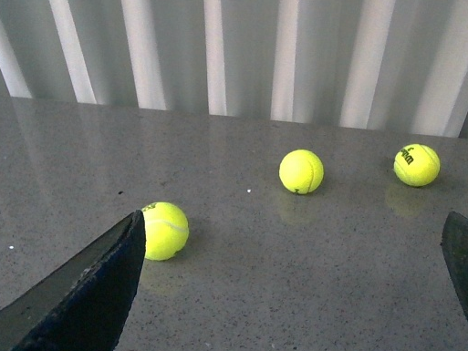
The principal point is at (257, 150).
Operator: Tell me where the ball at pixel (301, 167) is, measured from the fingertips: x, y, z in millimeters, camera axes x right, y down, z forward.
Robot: (55, 3, 426)
